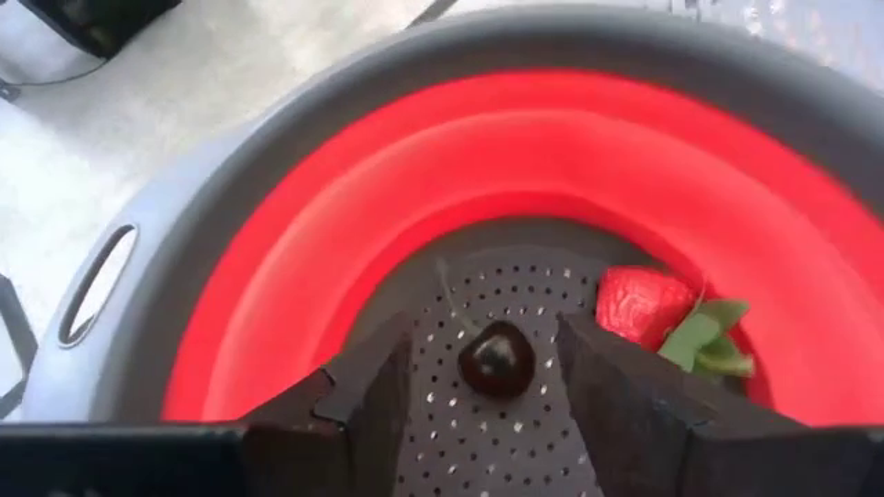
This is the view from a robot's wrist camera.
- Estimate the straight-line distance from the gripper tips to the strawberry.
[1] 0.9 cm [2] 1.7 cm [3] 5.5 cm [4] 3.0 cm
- [3]
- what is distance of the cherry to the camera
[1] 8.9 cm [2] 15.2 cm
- [2]
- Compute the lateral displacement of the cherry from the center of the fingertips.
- 0.7 cm right
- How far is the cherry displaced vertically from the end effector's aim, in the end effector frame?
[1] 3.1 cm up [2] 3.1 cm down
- [2]
